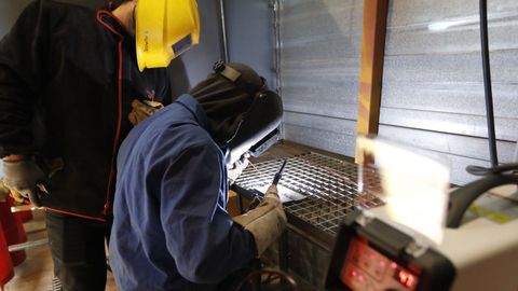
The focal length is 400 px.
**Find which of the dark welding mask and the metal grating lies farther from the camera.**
The metal grating

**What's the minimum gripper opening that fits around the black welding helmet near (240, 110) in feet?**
0.7 ft

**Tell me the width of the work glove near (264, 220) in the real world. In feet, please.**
0.5 ft

